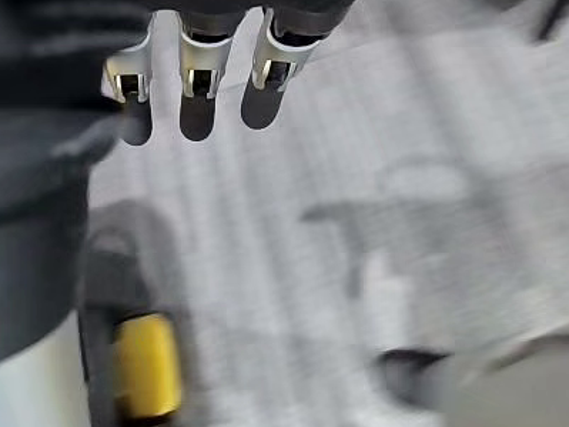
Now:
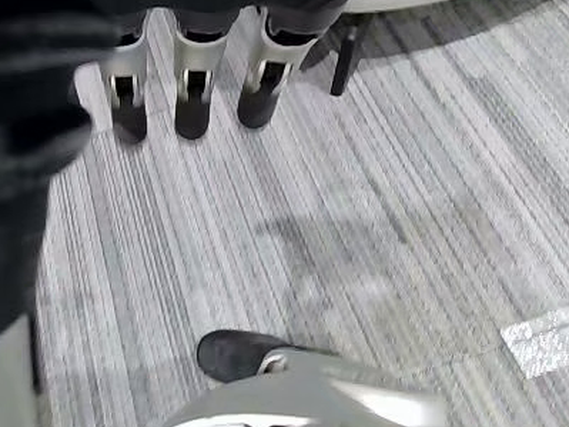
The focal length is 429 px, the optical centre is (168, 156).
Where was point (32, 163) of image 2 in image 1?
on the gripper
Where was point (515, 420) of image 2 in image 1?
out of view
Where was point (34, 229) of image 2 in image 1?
on the gripper
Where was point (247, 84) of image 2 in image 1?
on the gripper
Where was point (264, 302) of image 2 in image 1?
[402, 276]
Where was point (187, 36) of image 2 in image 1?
on the gripper
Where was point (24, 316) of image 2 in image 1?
on the gripper
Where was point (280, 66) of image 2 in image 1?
on the gripper
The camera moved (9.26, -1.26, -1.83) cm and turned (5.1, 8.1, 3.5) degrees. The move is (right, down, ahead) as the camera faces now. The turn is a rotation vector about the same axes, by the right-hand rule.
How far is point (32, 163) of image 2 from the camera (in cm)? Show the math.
Same point in image 1: it moves with the camera, so can't triangulate
Estimated depth ≈ 5.8 cm
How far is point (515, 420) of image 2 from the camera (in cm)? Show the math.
Same point in image 1: out of view, so can't triangulate
Estimated depth ≈ 44.8 cm
